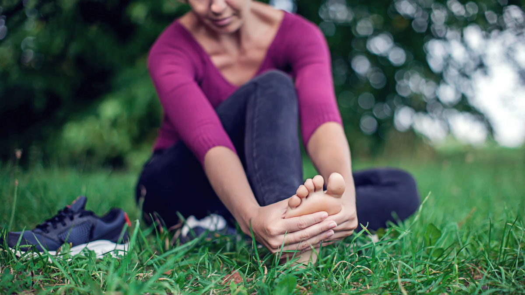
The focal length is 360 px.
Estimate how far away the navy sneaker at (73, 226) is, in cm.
99.6
